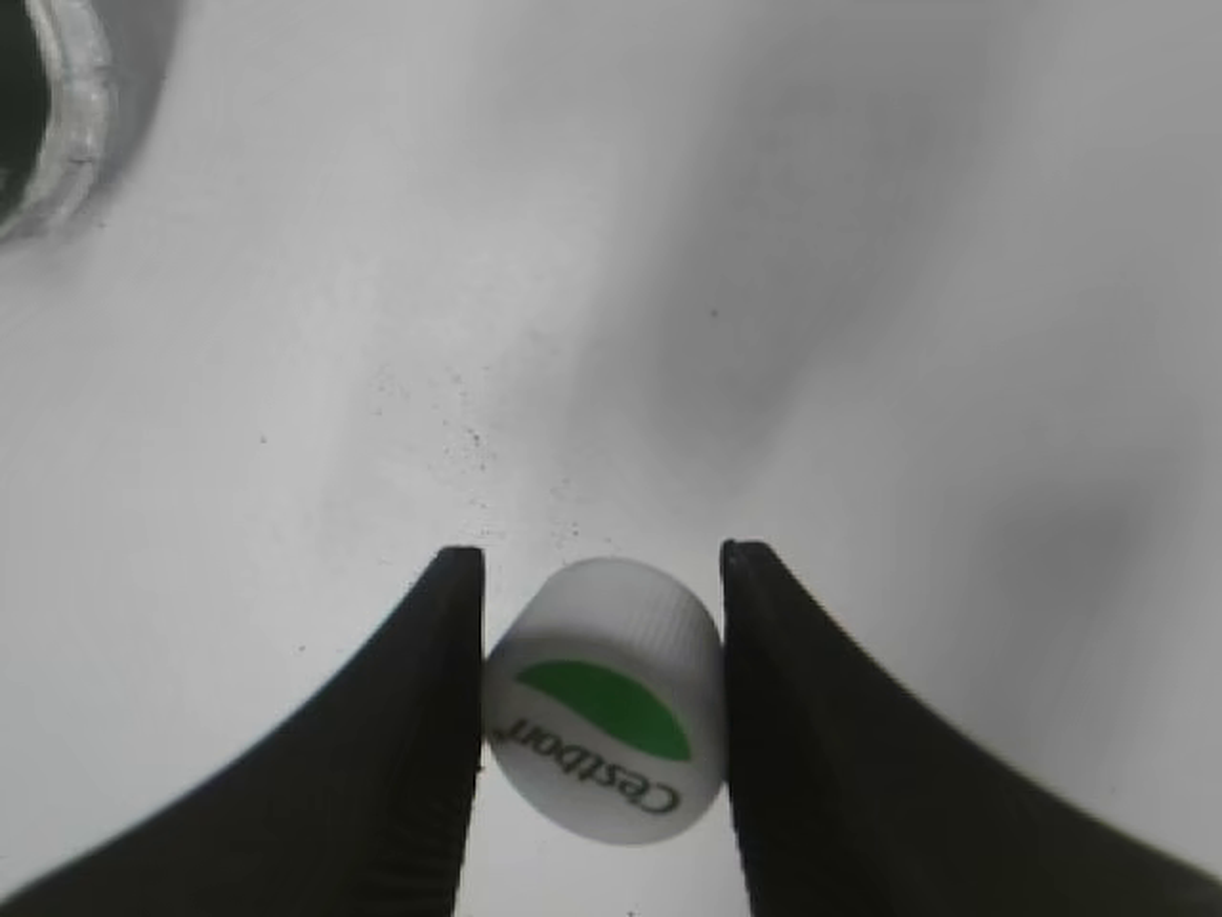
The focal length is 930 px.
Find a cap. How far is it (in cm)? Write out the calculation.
Pixel: (604, 700)
Endpoints: (604, 558), (604, 841)
Apparent span = 841 - 558 = 283 px
Actual span ≈ 3.5 cm
Distance from the camera = focal length × actual span / apparent span = 930 × 3.5 / 283 = 11.5 cm
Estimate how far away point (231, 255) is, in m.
0.17
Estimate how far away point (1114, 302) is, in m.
0.16
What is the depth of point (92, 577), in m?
0.18
